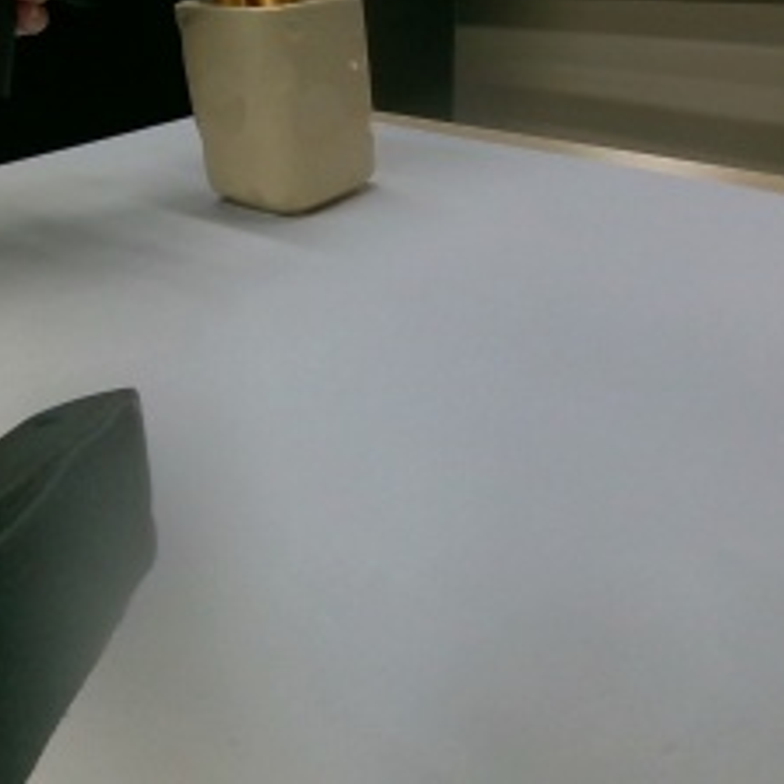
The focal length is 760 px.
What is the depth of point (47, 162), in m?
0.55
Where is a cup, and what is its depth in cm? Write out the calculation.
Location: (281, 103)
Opposite edges: (268, 9), (295, 211)
Size in pixels = sqrt((295 - 268)^2 + (211 - 9)^2) = 204 px
Actual size: about 10.2 cm
Depth = focal length * actual size / size in pixels = 760 * 10.2 / 204 = 38.0 cm
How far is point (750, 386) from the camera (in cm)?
26.5
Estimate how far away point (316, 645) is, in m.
0.18
